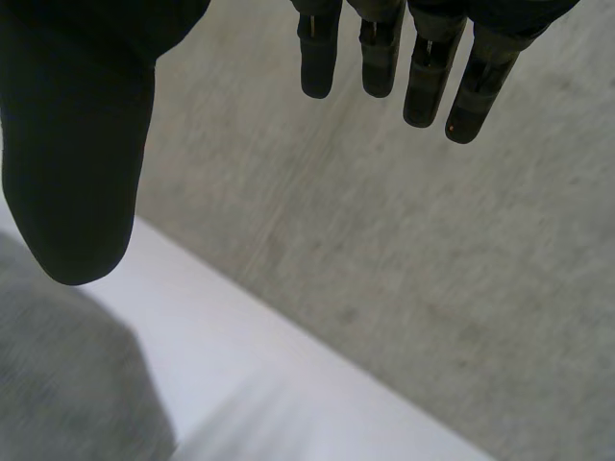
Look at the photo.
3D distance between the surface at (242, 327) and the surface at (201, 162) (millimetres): 341
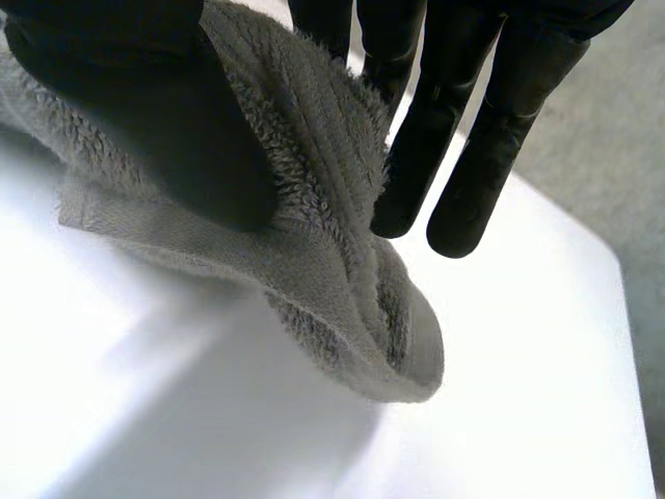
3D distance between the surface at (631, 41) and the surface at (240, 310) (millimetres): 626
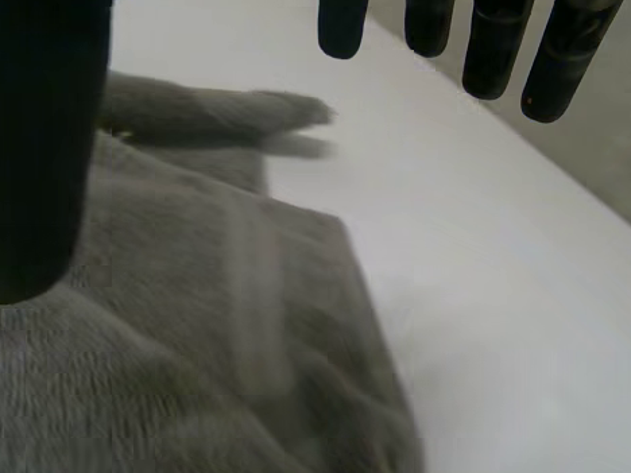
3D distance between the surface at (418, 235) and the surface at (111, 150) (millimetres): 248
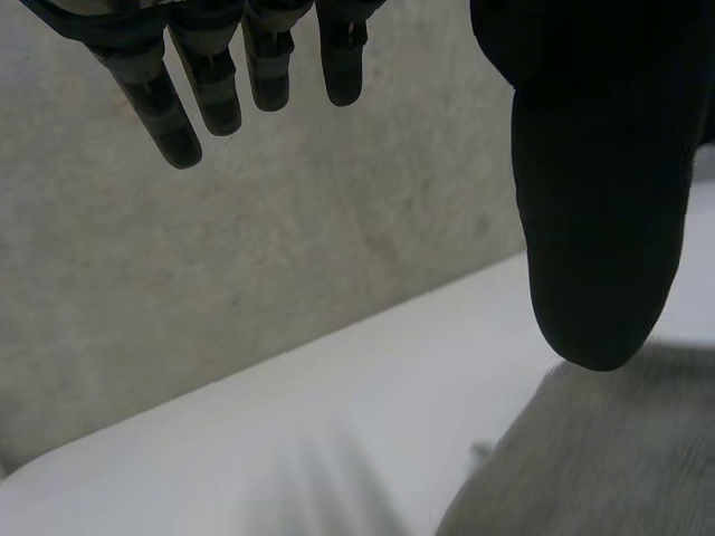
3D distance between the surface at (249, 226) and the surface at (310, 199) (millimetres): 92
